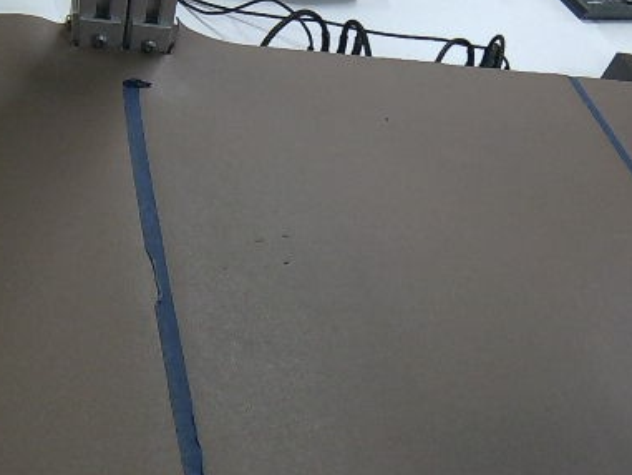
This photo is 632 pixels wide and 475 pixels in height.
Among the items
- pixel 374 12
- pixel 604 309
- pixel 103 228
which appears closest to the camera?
pixel 103 228

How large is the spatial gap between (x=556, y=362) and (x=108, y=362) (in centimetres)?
25.7

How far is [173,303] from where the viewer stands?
41.0 cm

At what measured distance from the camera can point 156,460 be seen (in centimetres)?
34.9

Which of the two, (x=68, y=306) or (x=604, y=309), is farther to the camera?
(x=604, y=309)

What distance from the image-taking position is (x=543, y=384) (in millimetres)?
442

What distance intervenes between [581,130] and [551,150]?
53mm

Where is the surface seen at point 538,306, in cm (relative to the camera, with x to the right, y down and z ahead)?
(14.2, 4.4, 48.6)

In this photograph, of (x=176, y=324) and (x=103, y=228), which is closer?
(x=176, y=324)

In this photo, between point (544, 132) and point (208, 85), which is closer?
point (208, 85)

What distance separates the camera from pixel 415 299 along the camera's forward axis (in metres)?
0.459

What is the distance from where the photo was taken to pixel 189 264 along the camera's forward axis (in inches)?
16.94

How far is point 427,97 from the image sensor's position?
61.0 cm

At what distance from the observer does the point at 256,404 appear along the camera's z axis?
382 millimetres

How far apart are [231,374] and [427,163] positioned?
0.238 metres

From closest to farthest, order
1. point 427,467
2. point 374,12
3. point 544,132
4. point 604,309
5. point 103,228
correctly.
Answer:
point 427,467 → point 103,228 → point 604,309 → point 544,132 → point 374,12

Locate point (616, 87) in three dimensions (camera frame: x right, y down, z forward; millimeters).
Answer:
(282, -141, 715)

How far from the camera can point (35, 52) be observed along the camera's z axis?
1.684 ft

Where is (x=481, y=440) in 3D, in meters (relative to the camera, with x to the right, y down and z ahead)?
(0.088, 0.107, 0.404)

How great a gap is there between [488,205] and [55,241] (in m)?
0.290

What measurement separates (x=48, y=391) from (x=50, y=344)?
1.00 inches

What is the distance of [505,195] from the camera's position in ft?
1.816

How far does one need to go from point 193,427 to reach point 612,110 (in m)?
0.496
